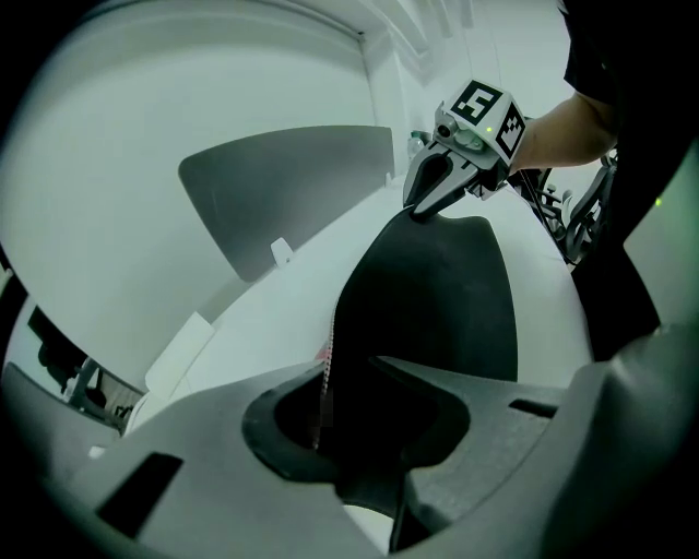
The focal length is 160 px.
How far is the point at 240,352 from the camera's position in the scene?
20.7cm

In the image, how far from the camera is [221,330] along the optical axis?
241 millimetres

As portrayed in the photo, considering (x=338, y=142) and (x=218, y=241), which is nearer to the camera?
(x=218, y=241)

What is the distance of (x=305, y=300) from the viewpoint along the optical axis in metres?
0.262

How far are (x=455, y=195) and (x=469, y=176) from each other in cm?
3.2

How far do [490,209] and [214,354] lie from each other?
76.9 centimetres

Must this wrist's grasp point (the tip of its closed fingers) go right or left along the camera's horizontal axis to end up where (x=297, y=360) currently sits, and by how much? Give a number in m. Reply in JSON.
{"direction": "left", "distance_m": 0.076}

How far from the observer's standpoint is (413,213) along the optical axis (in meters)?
0.198

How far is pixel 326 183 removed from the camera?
387mm

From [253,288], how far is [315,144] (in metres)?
0.350

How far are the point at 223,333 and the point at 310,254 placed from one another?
0.232m

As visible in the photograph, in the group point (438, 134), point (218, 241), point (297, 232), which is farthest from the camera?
point (297, 232)

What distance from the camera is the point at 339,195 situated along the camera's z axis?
1.460 ft

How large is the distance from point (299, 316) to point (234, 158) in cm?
27.4

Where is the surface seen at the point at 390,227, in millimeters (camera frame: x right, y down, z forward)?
(43, -56, 176)

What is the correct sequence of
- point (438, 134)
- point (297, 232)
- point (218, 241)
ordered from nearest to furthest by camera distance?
point (438, 134)
point (218, 241)
point (297, 232)

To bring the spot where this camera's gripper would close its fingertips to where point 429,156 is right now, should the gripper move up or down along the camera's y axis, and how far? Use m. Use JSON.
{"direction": "up", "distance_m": 0.225}

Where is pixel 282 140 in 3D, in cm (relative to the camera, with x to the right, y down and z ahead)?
(-13.3, -26.5, 24.9)

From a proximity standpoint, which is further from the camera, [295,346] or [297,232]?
[297,232]

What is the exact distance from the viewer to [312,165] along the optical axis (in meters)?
0.333

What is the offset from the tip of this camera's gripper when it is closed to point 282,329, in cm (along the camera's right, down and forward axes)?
(-11.0, 2.3, 11.8)

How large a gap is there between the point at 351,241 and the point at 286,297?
188 mm

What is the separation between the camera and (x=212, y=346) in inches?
8.53

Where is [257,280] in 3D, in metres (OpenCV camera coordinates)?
(-0.202, 0.005, 0.326)

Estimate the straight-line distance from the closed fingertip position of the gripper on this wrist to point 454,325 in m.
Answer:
0.113

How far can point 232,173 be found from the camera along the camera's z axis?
202 mm

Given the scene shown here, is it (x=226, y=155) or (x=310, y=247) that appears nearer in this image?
(x=226, y=155)
